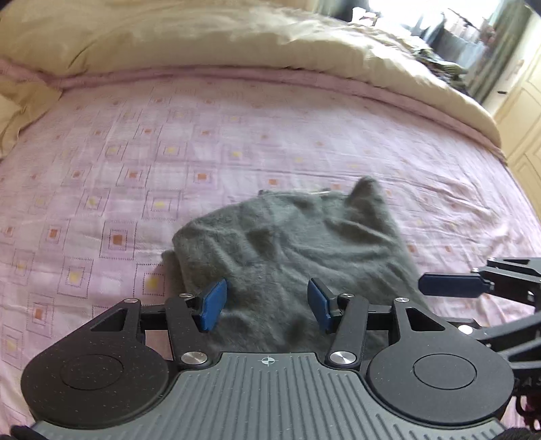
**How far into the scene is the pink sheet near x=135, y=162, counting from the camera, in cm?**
About 27.0 centimetres

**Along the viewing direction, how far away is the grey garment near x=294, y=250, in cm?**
About 20.6 centimetres

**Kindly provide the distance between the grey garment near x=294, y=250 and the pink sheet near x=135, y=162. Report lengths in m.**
About 0.216 metres

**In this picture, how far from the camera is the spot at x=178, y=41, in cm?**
About 35.7 centimetres

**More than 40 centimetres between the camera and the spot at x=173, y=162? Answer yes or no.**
No

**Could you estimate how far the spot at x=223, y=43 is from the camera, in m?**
About 0.381 metres

